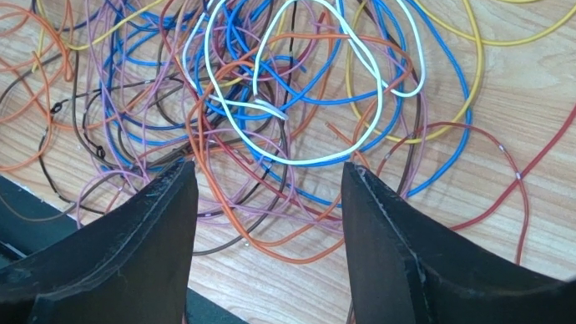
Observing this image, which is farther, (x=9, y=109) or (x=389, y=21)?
(x=9, y=109)

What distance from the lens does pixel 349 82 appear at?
0.282 m

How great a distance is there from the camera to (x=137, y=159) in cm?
30.4

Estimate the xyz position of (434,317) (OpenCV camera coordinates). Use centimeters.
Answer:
(1.7, 1.8, 6.5)

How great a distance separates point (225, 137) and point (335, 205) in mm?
76

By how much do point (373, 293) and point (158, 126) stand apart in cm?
22.6

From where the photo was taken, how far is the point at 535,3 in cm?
26.6

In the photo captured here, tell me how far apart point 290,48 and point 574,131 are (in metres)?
0.147

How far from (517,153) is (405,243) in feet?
0.616

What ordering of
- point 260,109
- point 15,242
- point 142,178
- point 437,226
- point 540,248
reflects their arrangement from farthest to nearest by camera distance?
1. point 15,242
2. point 142,178
3. point 260,109
4. point 540,248
5. point 437,226

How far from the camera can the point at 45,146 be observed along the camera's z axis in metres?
0.332

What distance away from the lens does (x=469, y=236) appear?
0.832 ft

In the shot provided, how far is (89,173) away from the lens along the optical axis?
0.319m

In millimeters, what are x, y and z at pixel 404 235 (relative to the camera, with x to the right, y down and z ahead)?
(20, 12, 94)

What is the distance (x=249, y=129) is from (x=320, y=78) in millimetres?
47

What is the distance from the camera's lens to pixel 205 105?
0.975ft

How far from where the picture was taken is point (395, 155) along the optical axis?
27.0 centimetres

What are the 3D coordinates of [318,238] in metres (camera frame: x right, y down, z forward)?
(0.015, 0.037, 0.272)

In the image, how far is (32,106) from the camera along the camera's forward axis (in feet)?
1.124

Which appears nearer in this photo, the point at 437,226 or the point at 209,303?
the point at 437,226

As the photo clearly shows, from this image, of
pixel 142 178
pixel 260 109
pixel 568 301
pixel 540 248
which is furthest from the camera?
pixel 142 178

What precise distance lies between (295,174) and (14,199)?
18.9cm

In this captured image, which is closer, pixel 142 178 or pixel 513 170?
pixel 513 170
